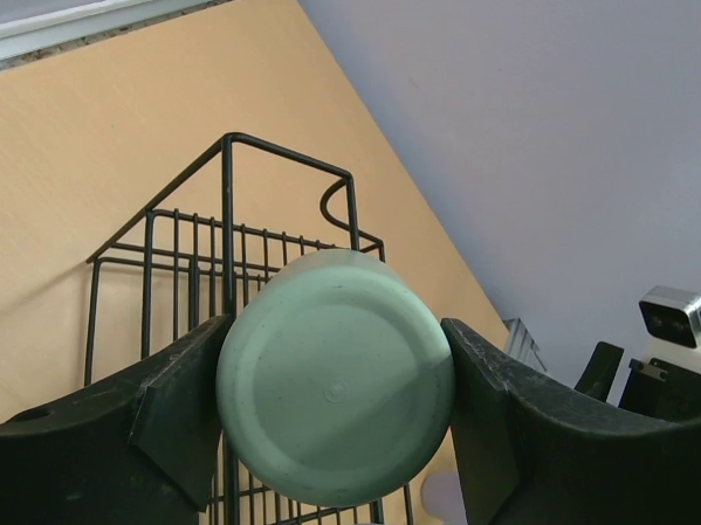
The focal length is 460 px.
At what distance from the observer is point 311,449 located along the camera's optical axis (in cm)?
11.2

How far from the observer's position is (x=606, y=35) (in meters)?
0.566

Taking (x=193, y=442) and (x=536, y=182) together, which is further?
(x=536, y=182)

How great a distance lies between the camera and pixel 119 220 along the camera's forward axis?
0.424 metres

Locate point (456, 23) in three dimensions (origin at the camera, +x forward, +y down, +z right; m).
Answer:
(0.639, -0.332, 0.148)

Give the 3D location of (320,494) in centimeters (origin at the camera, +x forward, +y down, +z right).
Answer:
(11.1, 5.7, -0.7)

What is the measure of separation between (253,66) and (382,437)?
580mm

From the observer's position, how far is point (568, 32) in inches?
22.98

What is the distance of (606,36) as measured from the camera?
1.859 feet

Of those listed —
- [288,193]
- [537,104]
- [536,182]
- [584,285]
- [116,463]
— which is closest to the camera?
[116,463]

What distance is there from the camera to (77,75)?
434 mm

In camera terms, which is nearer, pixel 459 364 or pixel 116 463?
pixel 116 463

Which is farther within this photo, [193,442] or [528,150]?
[528,150]

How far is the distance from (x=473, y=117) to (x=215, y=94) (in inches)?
15.13

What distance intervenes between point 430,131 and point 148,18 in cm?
43.0

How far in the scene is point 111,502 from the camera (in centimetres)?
7.1

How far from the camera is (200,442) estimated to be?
0.354ft

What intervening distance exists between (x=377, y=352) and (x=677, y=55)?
24.81 inches

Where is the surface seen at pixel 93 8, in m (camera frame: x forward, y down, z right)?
(0.464, -0.254, -0.258)

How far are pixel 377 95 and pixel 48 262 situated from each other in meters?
0.551

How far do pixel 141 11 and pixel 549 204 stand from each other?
61.8 centimetres

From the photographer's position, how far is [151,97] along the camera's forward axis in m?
0.481

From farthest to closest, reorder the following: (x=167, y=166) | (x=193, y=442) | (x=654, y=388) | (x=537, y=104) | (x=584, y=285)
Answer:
(x=584, y=285) → (x=537, y=104) → (x=167, y=166) → (x=654, y=388) → (x=193, y=442)
